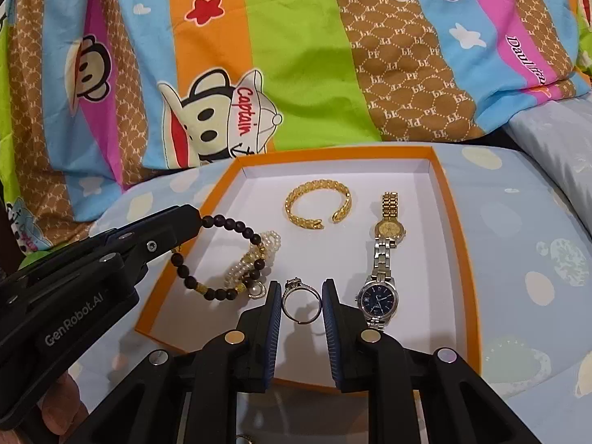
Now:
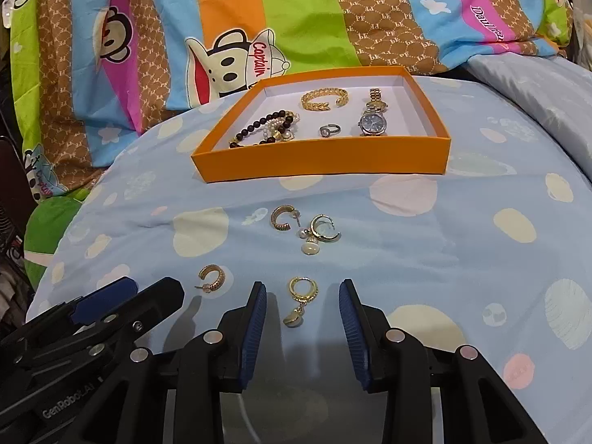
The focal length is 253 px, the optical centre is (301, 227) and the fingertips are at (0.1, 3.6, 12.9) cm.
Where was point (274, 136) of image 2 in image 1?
[236, 288]
